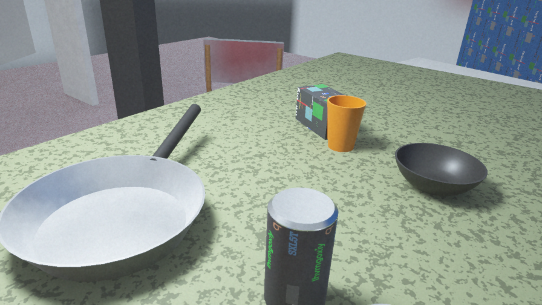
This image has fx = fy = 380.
(1) Let me know the depth of the cup seen at (343, 121). I need it in cm.
Solution: 69.0
(2) ok so pixel (37, 185) and the bowl seen at (439, 169), which one is further away from the camera in this shot
Solution: bowl seen at (439, 169)
(3) Where along the depth axis is the can seen at (299, 247), counting from the camera? I need it in cm.
Solution: 33.3
(4) Tell me how far into the scene pixel (429, 147) sits, measured from the camera. I need it in cm.
Solution: 66.9
(5) What's the z-distance of the pan seen at (105, 213) from the camera? I need it in cm.
Solution: 52.0
(6) what's the gap in depth from pixel (157, 227) to pixel (430, 121)
I need it in cm.
Solution: 39.1
(7) distance pixel (37, 185) and the cup seen at (343, 121)
I need it in cm.
Solution: 49.2
